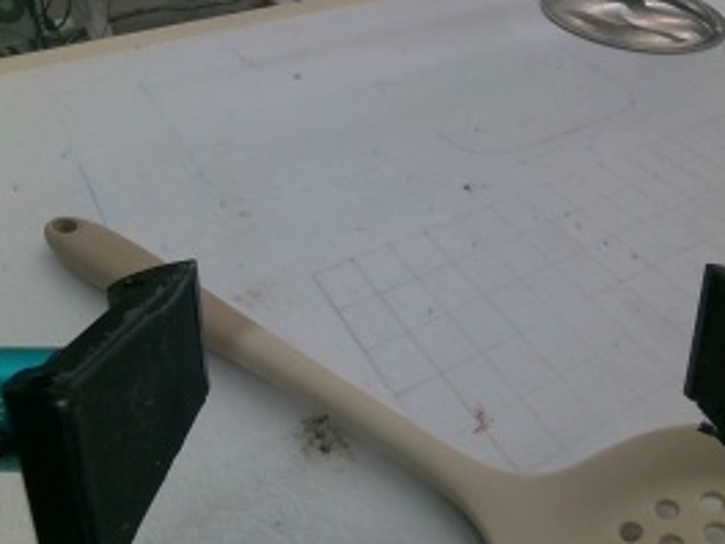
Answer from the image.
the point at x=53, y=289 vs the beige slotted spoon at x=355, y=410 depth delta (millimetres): 60
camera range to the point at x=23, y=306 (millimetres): 252
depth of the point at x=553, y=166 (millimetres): 324
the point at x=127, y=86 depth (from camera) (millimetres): 383
